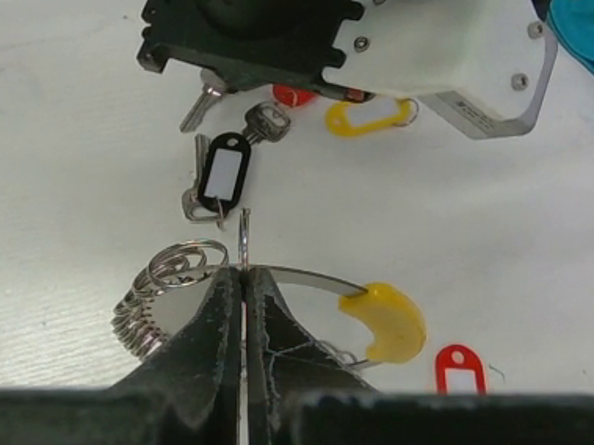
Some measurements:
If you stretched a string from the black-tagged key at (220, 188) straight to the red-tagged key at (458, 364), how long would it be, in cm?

14.1

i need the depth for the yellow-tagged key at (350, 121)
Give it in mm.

337

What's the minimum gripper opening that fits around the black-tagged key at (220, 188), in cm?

2.1

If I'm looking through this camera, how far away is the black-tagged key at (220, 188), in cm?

31.2

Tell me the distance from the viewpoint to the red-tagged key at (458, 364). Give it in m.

0.280

